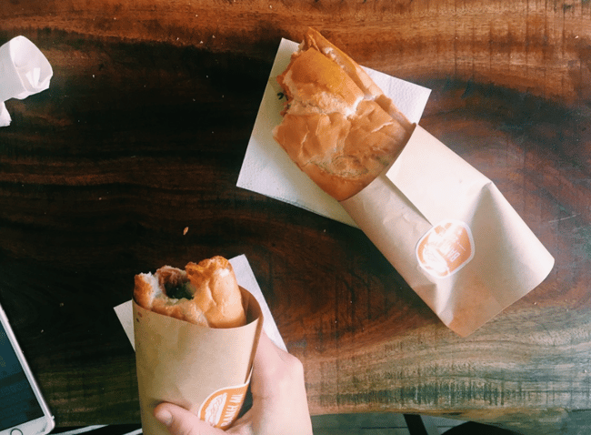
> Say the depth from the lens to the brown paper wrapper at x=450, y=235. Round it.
42 cm
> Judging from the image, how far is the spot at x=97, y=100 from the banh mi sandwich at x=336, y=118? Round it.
21 cm
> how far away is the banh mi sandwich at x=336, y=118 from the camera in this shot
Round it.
40 cm
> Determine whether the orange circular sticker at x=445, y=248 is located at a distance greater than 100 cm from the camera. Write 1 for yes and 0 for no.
0
